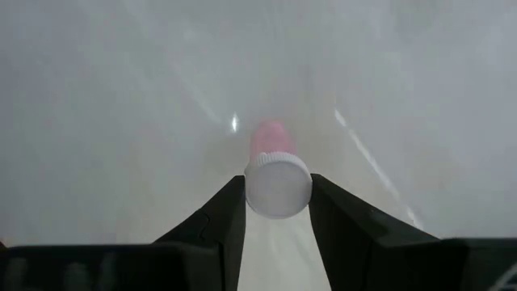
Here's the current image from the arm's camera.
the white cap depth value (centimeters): 9.7
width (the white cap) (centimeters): 2.4
